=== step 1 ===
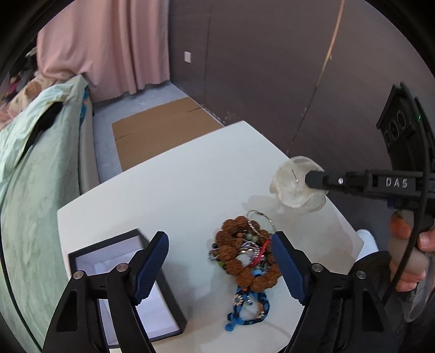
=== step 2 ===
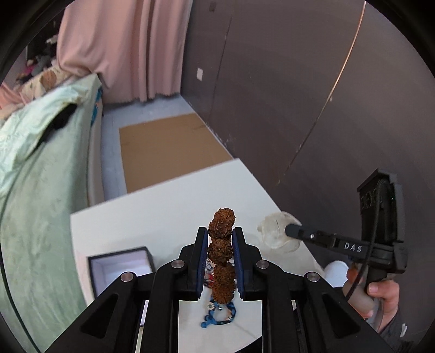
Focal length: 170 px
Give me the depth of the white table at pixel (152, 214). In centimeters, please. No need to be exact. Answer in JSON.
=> {"answer_cm": 31}
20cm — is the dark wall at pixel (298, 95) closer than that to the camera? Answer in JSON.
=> {"answer": false}
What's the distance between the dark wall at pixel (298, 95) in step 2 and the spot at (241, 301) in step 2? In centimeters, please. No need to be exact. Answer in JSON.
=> {"answer_cm": 70}
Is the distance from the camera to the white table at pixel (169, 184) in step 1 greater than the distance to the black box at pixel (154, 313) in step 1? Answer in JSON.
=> {"answer": true}
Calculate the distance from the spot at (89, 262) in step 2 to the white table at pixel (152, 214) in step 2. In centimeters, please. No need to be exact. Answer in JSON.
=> {"answer_cm": 16}
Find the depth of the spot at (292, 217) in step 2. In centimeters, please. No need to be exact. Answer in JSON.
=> {"answer_cm": 21}
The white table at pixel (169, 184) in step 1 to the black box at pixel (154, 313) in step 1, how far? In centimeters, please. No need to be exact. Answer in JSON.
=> {"answer_cm": 19}
